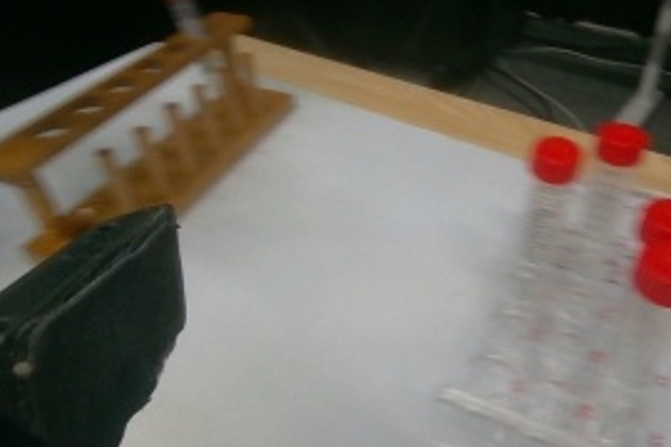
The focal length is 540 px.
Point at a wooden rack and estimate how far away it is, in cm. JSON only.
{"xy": [182, 162], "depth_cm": 39.2}
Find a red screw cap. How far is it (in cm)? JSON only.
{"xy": [555, 152], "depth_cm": 21.8}
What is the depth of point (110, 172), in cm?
33.4
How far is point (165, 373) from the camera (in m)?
0.292
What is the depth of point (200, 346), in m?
0.304
